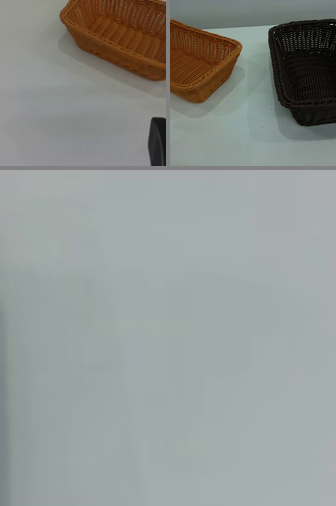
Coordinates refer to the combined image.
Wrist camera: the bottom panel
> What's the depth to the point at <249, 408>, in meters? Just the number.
0.529
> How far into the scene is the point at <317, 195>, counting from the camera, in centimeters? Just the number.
64.6
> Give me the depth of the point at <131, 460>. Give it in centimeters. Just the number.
50.2
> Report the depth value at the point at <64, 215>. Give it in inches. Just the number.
24.6
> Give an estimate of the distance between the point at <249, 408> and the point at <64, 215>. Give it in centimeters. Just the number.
18.2
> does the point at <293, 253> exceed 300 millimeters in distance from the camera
yep
